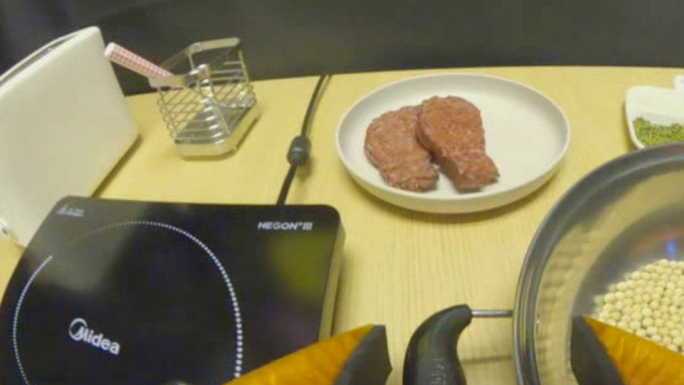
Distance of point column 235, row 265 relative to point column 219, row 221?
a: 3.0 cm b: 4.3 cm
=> b
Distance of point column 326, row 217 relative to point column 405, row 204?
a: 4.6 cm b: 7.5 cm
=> b
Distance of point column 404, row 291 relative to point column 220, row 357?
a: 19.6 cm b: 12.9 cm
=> b
